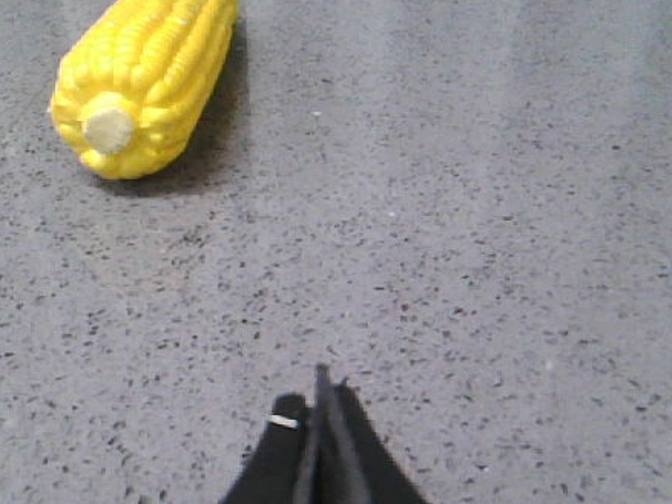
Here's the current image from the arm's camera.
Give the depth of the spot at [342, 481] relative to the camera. 8.6 centimeters or so.
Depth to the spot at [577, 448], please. Approximately 17.6 centimeters.
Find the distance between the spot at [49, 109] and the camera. Around 24.5 centimeters.
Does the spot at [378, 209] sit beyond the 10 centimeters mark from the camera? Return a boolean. True
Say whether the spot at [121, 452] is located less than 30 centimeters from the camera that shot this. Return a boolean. True
